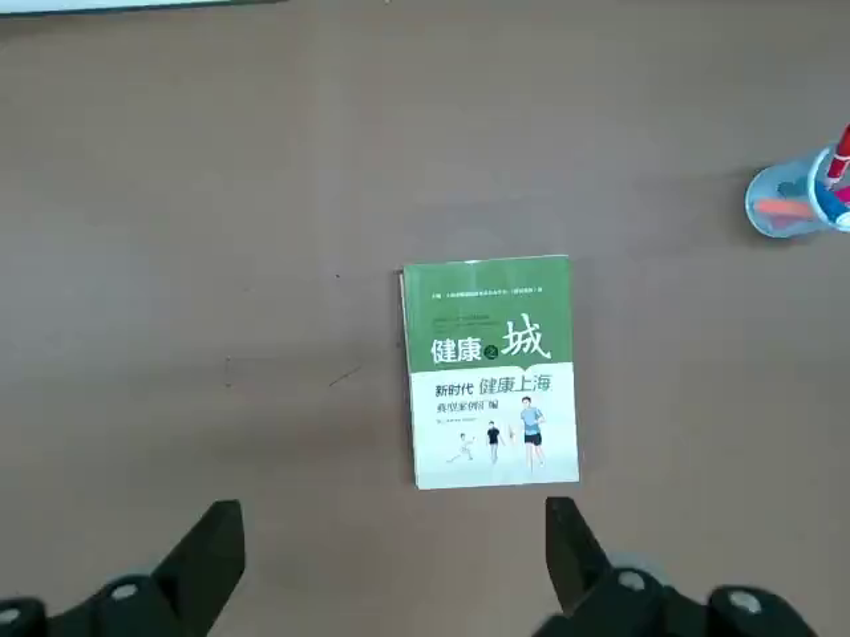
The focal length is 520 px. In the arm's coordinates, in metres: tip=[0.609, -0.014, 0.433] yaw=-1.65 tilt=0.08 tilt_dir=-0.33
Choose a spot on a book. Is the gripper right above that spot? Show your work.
Book: pixel (488, 324)
Spot straight below the gripper: (412, 359)
Error right in the picture ≈ 0.080 m
Error up in the picture ≈ 0.034 m
Picture right, in the arm's axes = (cos(yaw), sin(yaw)) = (cos(-1.65), sin(-1.65)) = (-0.079, -0.997)
Picture up, in the arm's axes = (-sin(yaw), cos(yaw)) = (0.997, -0.079)
Move = error right * picture right + error up * picture up = 0.080 * (-0.079, -0.997) + 0.034 * (0.997, -0.079) = (0.028, -0.082) m
Target = tip + move = (0.609, -0.014) + (0.028, -0.082) = (0.637, -0.096) m
Distance to move = sqrt(0.028^2 + (-0.082)^2) = 0.087 m
Lined up (within 0.02 m)? 0.087 >= 0.02, so no
